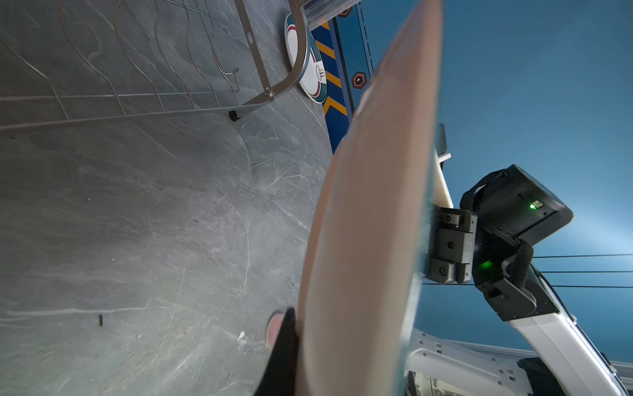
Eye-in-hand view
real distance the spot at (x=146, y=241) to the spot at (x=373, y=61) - 68.4 centimetres
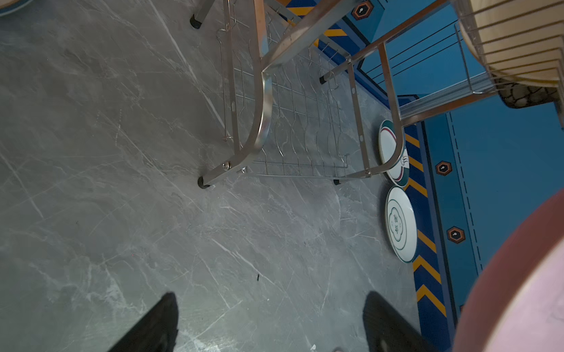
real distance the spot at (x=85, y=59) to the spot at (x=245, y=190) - 23.6 centimetres
